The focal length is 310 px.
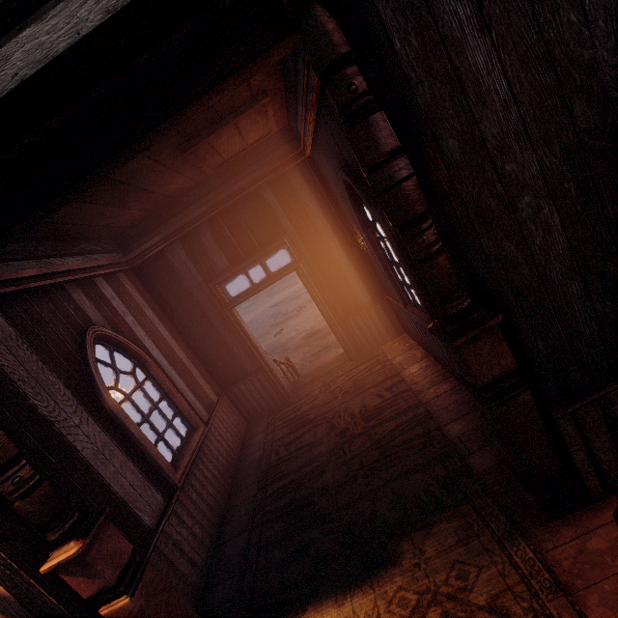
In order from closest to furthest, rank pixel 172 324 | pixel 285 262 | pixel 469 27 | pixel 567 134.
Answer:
pixel 469 27
pixel 567 134
pixel 172 324
pixel 285 262

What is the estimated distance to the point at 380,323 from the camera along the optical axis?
19.9 feet

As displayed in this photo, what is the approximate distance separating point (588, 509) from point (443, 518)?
1.03 meters

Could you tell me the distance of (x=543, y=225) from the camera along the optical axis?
1794 millimetres

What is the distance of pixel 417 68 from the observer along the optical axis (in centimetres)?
159

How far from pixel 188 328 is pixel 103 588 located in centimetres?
412

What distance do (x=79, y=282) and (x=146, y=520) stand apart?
318 cm

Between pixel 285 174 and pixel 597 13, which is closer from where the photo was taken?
pixel 597 13

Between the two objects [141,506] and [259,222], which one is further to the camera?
[259,222]

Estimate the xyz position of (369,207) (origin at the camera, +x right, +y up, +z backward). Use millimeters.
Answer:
(640, 1080, -3275)

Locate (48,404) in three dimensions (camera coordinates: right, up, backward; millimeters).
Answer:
(-2559, -935, -3039)

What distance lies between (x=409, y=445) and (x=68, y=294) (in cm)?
466

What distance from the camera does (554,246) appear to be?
183 cm

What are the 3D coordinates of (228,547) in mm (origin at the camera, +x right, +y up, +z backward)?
(-976, -2894, -3742)

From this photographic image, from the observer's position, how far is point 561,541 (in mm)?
2148

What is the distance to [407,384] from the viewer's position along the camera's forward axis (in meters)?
4.60

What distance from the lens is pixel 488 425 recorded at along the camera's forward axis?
2354 millimetres

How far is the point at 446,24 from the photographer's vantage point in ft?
5.07

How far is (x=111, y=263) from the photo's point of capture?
5.07 metres

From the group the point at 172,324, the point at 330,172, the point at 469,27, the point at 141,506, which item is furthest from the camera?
the point at 172,324

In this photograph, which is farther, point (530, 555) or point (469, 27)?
point (530, 555)

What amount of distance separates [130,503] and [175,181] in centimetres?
422

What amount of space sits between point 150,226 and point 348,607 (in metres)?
5.79
